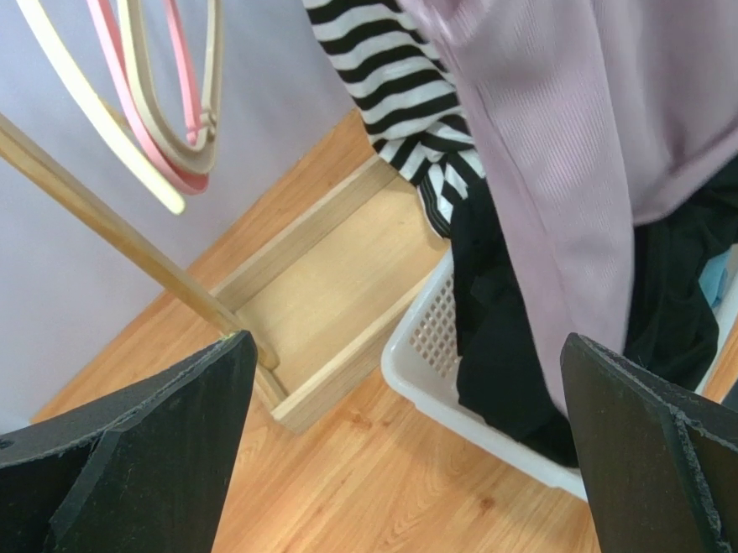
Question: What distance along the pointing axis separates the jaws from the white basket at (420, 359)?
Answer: 0.22 metres

